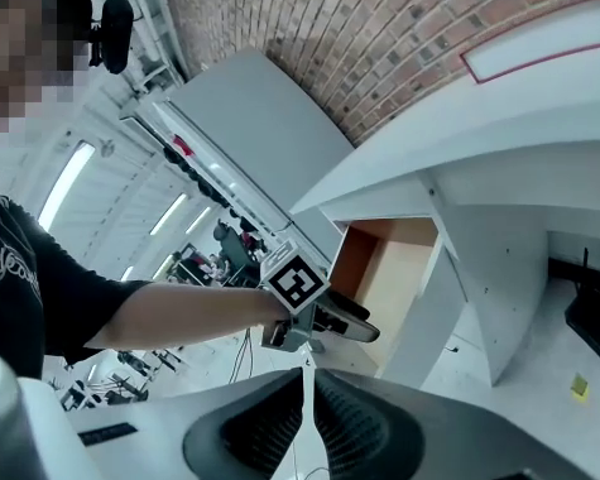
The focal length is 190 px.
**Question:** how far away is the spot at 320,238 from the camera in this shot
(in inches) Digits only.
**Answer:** 38.3

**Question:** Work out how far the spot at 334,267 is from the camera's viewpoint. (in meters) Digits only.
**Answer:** 0.519

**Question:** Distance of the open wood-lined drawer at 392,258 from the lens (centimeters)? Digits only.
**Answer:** 46.6

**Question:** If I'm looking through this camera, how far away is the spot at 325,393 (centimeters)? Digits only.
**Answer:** 7.9

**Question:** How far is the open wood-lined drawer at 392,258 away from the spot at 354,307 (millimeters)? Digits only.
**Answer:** 254

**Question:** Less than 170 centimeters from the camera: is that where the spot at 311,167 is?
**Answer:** yes

